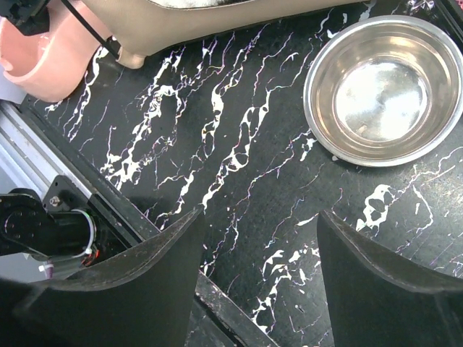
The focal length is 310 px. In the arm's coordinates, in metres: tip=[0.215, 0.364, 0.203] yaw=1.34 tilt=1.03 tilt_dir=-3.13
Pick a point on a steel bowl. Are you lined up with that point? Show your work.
Steel bowl: at (385, 90)
Going straight down, the gripper lands at: (331, 217)
Error right in the picture ≈ 0.057 m
Error up in the picture ≈ 0.122 m
Picture right, in the arm's axes = (cos(yaw), sin(yaw)) = (cos(1.34), sin(1.34)) = (0.229, 0.973)
Picture up, in the arm's axes = (-sin(yaw), cos(yaw)) = (-0.973, 0.229)
Move = error right × picture right + error up × picture up = 0.057 × (0.229, 0.973) + 0.122 × (-0.973, 0.229) = (-0.106, 0.083) m
Goal = tip + move = (0.215, 0.364) + (-0.106, 0.083) = (0.109, 0.447) m
Distance to move = √((-0.106)² + 0.083²) = 0.135 m
Lined up (within 0.02 m)? 0.135 ≥ 0.02, so no
